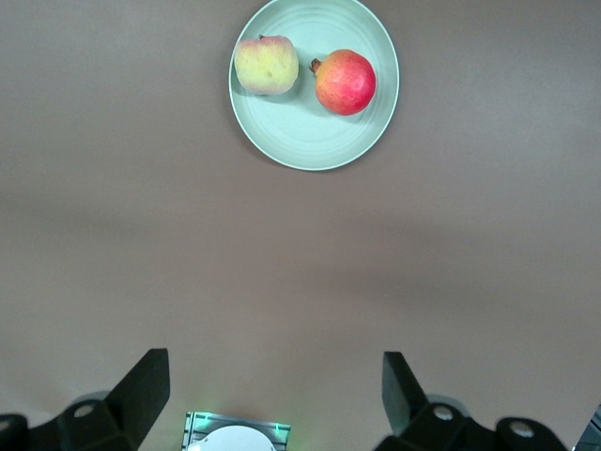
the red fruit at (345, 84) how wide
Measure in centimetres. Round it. ~7 cm
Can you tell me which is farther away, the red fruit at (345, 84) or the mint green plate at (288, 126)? The mint green plate
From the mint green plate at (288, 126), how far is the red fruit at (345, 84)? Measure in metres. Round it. ~0.11 m
